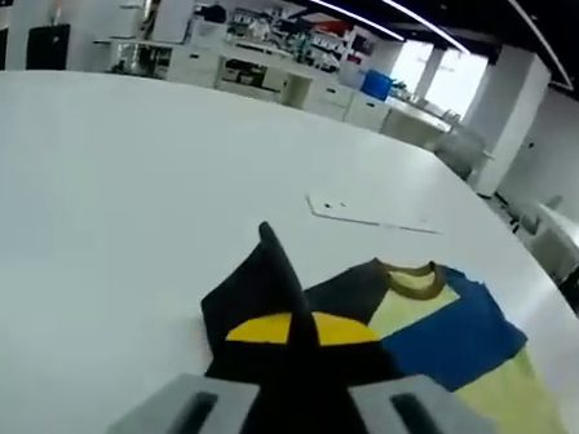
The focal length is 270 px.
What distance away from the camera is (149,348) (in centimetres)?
18.8

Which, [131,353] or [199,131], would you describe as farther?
[199,131]

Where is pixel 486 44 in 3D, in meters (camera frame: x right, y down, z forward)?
(3.562, -3.089, 3.238)

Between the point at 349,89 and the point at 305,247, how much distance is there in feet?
7.085

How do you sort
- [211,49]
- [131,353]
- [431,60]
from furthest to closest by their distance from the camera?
[431,60] → [211,49] → [131,353]

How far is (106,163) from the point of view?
36.3 cm

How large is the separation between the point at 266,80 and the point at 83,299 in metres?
4.603

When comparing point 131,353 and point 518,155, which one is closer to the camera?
point 131,353

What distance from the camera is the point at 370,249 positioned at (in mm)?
391

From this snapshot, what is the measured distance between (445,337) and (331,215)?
253mm

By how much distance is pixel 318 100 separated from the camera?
84.92 inches

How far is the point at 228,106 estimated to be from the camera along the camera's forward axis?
0.740 m

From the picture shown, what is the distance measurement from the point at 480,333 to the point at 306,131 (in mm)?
652

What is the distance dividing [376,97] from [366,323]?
2.485 metres

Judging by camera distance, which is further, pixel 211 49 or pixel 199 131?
pixel 211 49

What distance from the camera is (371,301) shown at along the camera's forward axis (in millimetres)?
301

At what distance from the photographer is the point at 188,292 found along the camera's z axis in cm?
24.7

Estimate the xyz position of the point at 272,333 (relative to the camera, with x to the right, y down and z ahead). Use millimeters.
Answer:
(-7, 44, 96)

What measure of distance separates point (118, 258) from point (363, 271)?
28.8 cm

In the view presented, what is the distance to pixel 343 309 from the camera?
0.929 ft

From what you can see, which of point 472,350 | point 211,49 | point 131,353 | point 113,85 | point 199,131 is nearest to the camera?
point 131,353

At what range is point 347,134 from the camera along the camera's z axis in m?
0.850

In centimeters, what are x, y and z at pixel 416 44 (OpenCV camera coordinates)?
(295.6, -400.8, 495.7)
